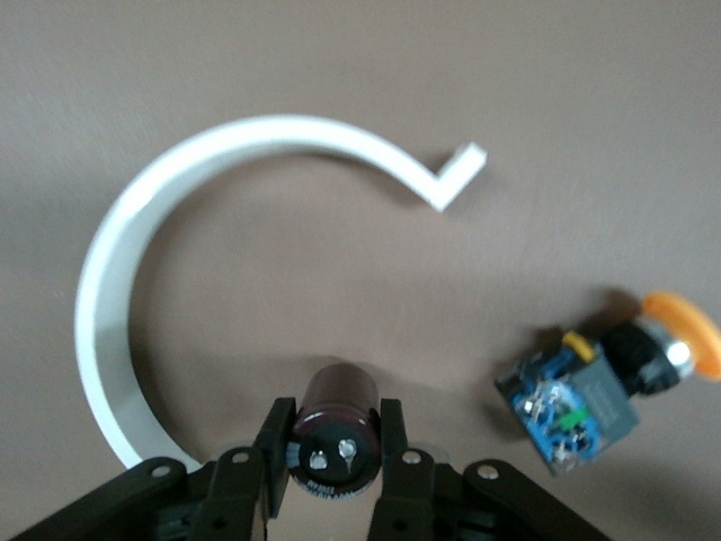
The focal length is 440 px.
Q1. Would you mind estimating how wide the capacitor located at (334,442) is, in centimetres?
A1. 2.7 centimetres.

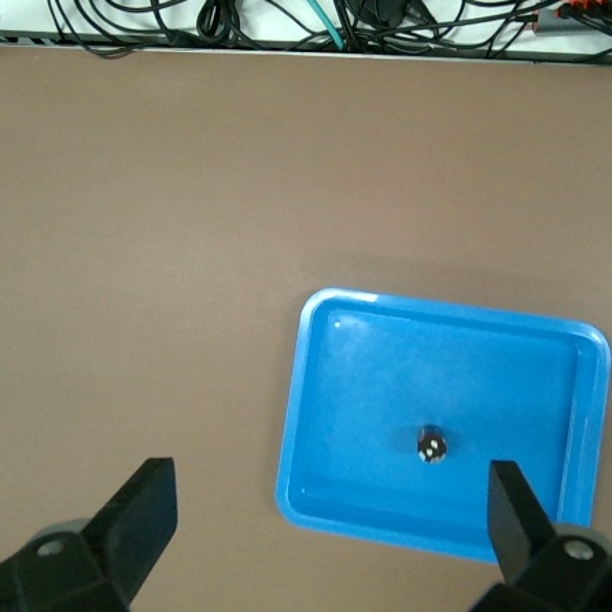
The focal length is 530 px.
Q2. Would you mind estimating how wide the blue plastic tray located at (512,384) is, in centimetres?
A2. 33.4 centimetres.

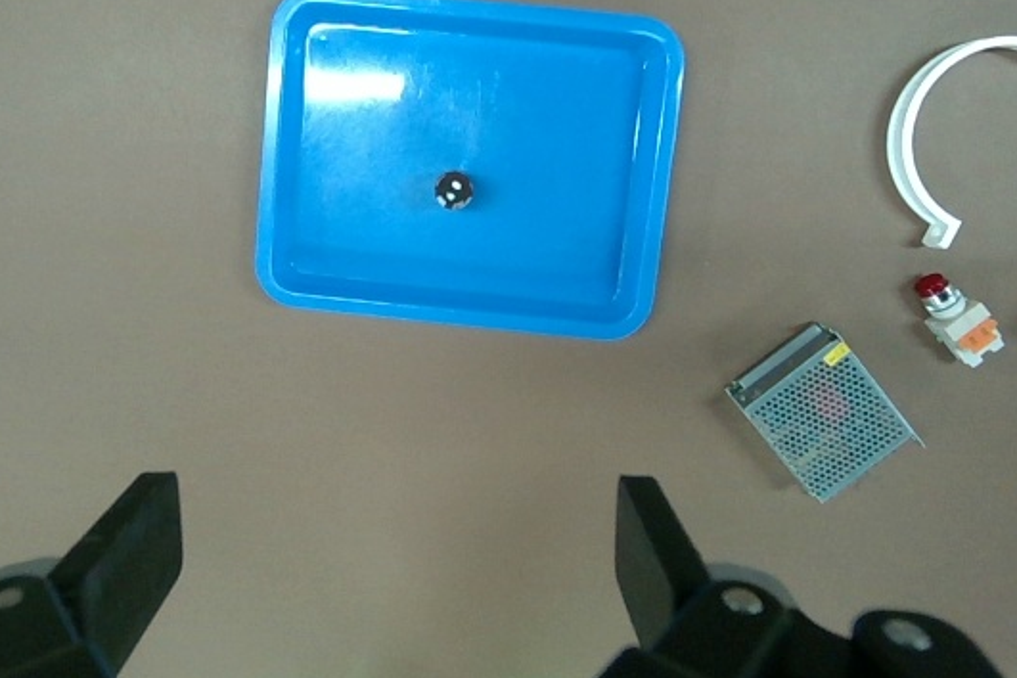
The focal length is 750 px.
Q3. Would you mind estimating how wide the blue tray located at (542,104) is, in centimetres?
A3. 33.3 centimetres.

